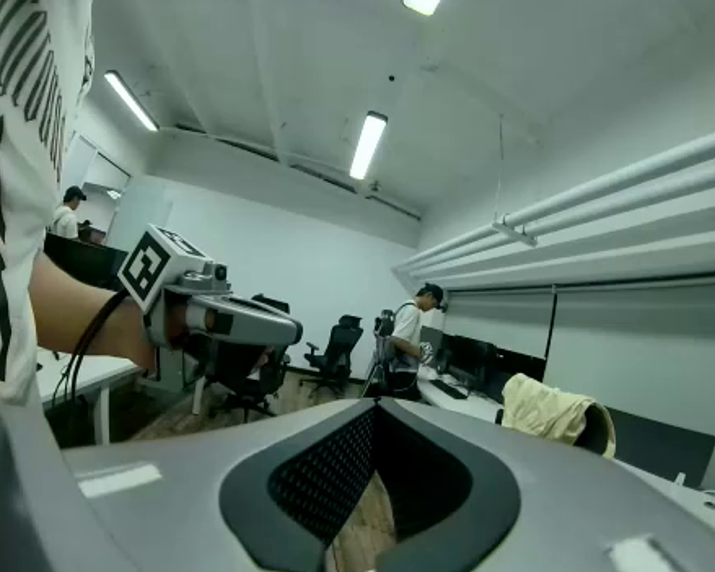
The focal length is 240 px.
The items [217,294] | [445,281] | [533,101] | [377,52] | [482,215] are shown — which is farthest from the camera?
[445,281]

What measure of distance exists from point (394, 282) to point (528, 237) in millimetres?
2759

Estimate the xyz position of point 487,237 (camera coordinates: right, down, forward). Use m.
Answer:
(1.096, -0.416, 1.881)

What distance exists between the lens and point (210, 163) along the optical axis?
3.653m

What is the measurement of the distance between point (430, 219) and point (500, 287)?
204.4cm

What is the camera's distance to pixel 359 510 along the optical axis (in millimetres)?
1260

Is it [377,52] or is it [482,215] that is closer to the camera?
[377,52]

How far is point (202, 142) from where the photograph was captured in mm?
3639

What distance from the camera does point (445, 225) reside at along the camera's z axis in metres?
3.388

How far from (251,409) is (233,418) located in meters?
0.273

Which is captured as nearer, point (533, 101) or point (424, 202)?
point (533, 101)

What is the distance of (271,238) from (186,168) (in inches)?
78.53

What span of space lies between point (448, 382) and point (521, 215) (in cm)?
156.7

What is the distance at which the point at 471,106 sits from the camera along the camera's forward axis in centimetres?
185.9

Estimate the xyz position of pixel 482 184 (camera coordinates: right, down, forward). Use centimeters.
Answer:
(148.6, -121.9, 258.7)

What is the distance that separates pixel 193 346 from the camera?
0.733ft

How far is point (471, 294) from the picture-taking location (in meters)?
2.858

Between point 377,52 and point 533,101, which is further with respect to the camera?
point 377,52

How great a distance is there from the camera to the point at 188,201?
351.8 cm

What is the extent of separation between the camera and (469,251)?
2.181 meters

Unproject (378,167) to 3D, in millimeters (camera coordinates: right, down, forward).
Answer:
(294, -1775, 3435)

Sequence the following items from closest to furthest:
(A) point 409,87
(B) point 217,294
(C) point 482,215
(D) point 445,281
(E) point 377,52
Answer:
(B) point 217,294 → (E) point 377,52 → (A) point 409,87 → (C) point 482,215 → (D) point 445,281

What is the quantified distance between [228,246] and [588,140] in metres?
4.425
